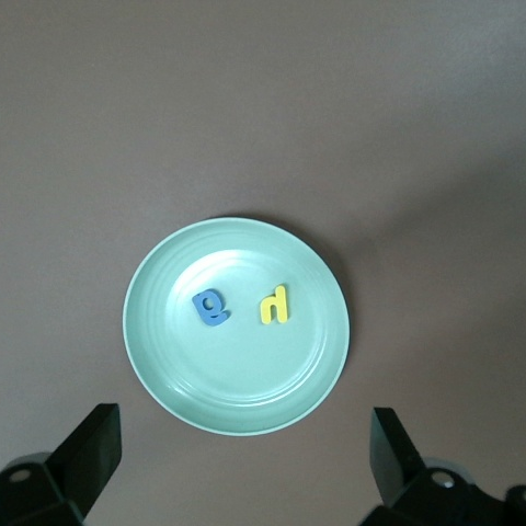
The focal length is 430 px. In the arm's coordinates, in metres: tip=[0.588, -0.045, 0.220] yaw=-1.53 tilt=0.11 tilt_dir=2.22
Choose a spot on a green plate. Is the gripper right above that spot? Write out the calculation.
Green plate: at (239, 377)
Spot straight below the gripper: (285, 300)
Offset right in the picture: about -0.044 m
Offset up in the picture: about -0.075 m
Picture right, in the arm's axes = (cos(yaw), sin(yaw)) = (cos(-1.53), sin(-1.53)) = (0.041, -0.999)
Picture up, in the arm's axes = (-sin(yaw), cos(yaw)) = (0.999, 0.041)
Move = offset right * picture right + offset up * picture up = -0.044 * (0.041, -0.999) + (-0.075) * (0.999, 0.041) = (-0.077, 0.041) m
New position = tip + move = (0.588, -0.045) + (-0.077, 0.041) = (0.511, -0.004) m
Length of the move = sqrt((-0.077)^2 + 0.041^2) = 0.087 m
Lined up (within 0.02 m)? 0.087 >= 0.02, so no
